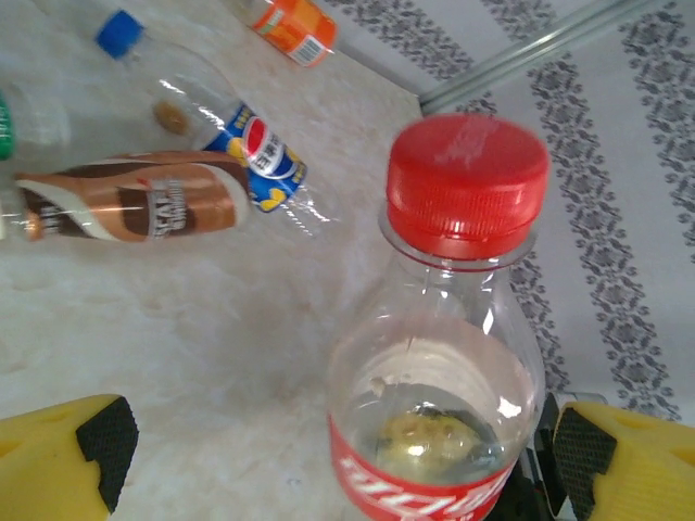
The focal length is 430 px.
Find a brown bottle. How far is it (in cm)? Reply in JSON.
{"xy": [138, 198], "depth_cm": 25.3}
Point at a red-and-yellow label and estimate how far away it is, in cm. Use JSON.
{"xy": [295, 26], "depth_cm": 43.2}
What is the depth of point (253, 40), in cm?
45.0
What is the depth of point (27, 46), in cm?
27.5
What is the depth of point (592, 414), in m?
0.08
